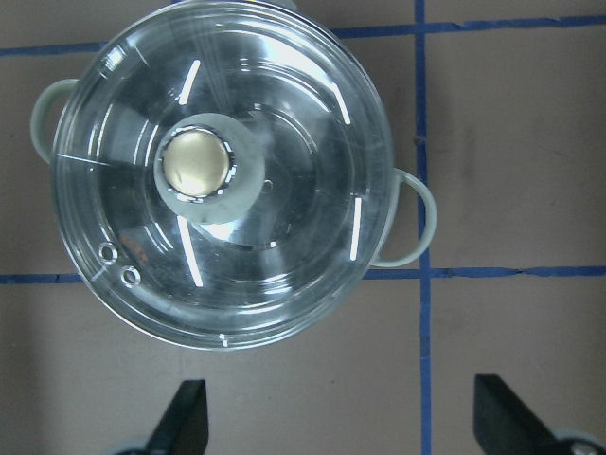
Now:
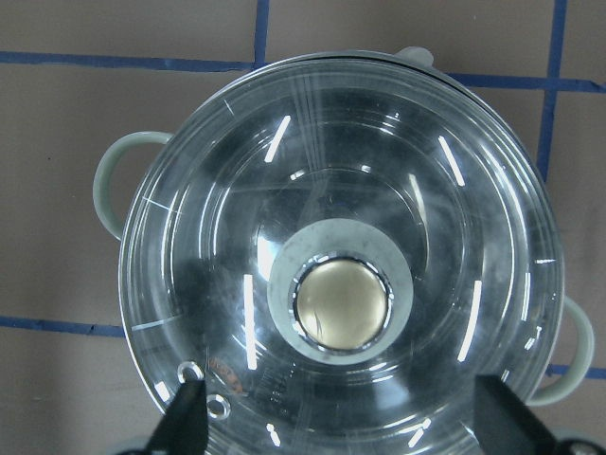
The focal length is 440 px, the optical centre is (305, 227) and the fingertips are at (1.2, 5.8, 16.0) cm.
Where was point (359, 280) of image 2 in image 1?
[208, 143]
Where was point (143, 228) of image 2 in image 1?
[69, 144]
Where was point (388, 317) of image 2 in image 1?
[232, 172]
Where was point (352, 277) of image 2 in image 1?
[203, 141]
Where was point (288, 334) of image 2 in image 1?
[163, 191]
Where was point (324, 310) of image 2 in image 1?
[182, 165]
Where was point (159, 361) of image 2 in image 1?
[85, 246]
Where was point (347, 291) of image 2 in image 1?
[198, 151]
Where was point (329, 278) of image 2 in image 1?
[186, 142]
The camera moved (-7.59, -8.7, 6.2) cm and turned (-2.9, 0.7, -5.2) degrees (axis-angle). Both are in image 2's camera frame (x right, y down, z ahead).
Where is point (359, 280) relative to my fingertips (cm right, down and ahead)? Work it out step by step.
Match in image 1: (208, 143)
Lens distortion: small
Without the rotation = (208, 143) rotated by (2.9, -0.7, 5.2) degrees = (210, 111)
Disparity in y = 111 - 280 = -169 px
Pixels from centre = 111 - 227 = -116 px
Depth = (focal length * move down - pixels from centre * move ahead) / disparity = (440 * (-8.7) - (-116) * 6.2) / (-169) = (-3828 - (-719.2)) / (-169) = -3108.8 / (-169) = 18.4 cm
Right of the camera = (x - centre x) * depth / focal length = (359 - 305) * 18.4 / 440 = 2.3 cm
Down from the camera = (y - centre y) * depth / focal length = (280 - 227) * 18.4 / 440 = 2.2 cm
From the fingertips = (right, down, depth) - fingertips = (2.3, 2.2, 18.4) - (1.2, 5.8, 16.0) = (1.1, -3.6, 2.4) cm
Between the fingers? no
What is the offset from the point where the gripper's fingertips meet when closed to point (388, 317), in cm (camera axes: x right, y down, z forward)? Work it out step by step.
Match in image 1: (232, 172)
Lens distortion: small
Without the rotation = (232, 172) rotated by (2.9, -0.7, 5.2) degrees = (232, 142)
Disparity in y = 142 - 317 = -175 px
Pixels from centre = 142 - 227 = -85 px
Depth = (focal length * move down - pixels from centre * move ahead) / disparity = (440 * (-8.7) - (-85) * 6.2) / (-175) = (-3828 - (-527)) / (-175) = -3301 / (-175) = 18.9 cm
Right of the camera = (x - centre x) * depth / focal length = (388 - 305) * 18.9 / 440 = 3.6 cm
Down from the camera = (y - centre y) * depth / focal length = (317 - 227) * 18.9 / 440 = 3.9 cm
From the fingertips = (right, down, depth) - fingertips = (3.6, 3.9, 18.9) - (1.2, 5.8, 16.0) = (2.4, -1.9, 2.9) cm
Between the fingers? no
